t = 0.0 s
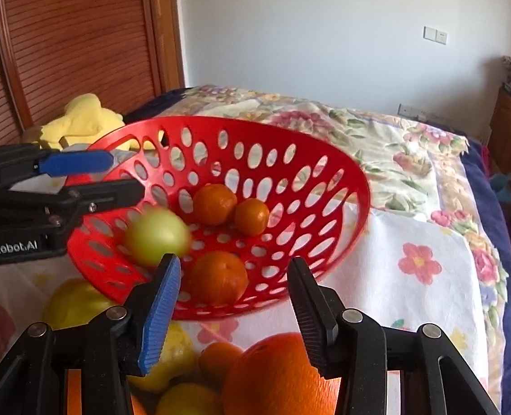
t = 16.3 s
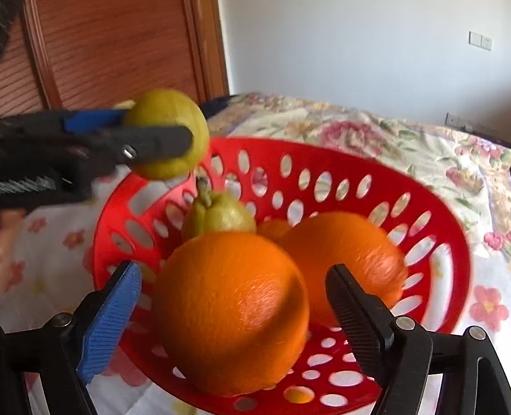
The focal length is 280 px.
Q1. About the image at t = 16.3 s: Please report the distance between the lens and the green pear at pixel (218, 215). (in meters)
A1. 0.195

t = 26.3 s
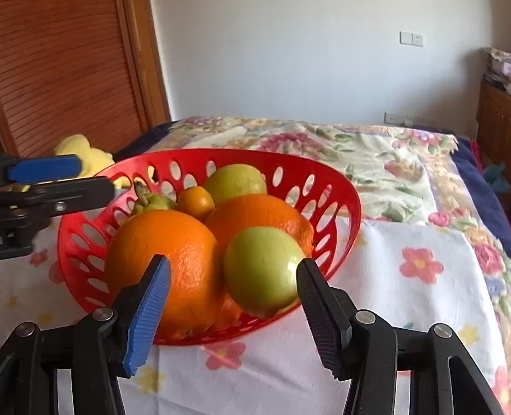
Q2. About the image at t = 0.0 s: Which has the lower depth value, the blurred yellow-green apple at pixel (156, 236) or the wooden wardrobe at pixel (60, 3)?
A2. blurred yellow-green apple

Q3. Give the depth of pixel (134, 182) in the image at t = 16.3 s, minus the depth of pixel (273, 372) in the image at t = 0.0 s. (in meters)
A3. 0.087

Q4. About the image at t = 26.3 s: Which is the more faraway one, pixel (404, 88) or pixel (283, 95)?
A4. pixel (283, 95)

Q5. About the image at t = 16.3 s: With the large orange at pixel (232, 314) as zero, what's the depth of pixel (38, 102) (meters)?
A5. 0.514

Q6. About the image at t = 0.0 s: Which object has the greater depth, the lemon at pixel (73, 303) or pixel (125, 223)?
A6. pixel (125, 223)

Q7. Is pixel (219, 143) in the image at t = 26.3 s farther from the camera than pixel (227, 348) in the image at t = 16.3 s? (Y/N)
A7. Y

